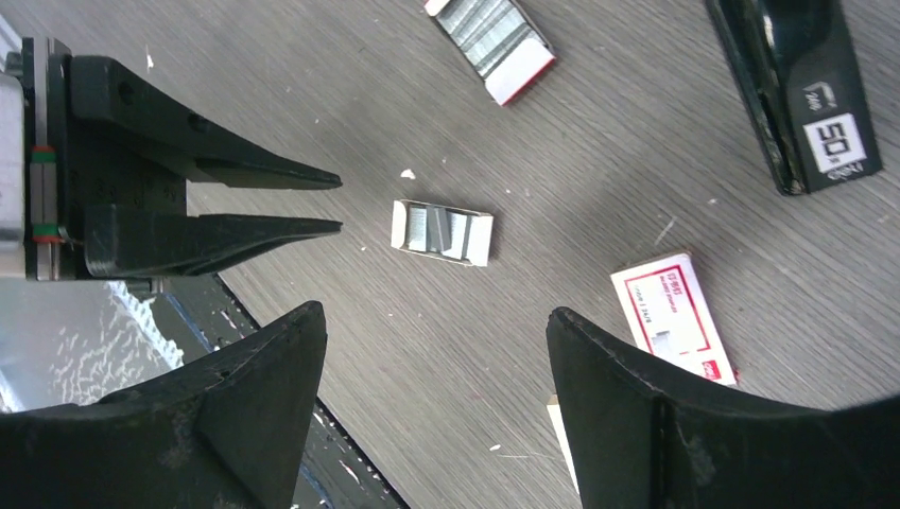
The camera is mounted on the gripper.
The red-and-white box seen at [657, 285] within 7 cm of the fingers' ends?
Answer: no
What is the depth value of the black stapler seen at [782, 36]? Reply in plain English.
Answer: Roughly 15.6 cm.
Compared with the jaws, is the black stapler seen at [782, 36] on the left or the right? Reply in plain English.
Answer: Looks like right.
